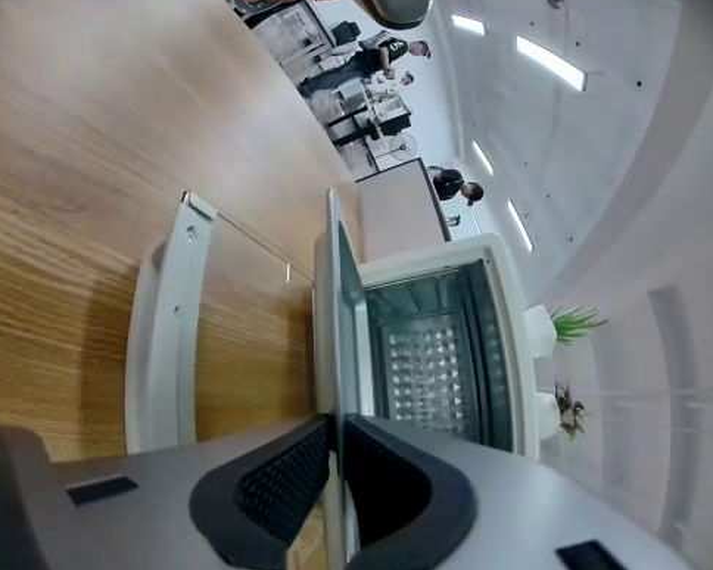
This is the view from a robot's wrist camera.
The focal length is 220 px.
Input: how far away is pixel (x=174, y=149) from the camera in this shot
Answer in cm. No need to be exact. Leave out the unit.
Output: 16
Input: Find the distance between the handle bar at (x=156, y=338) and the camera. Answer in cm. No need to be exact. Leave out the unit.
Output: 9
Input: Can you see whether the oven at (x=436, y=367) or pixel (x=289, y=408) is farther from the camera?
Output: oven at (x=436, y=367)
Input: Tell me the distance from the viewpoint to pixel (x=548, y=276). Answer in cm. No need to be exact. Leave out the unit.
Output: 374
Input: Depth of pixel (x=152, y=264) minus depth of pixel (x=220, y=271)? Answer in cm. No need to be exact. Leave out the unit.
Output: -7
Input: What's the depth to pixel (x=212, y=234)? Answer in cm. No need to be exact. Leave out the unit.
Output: 19
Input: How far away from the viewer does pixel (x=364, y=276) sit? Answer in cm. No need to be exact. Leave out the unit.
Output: 30
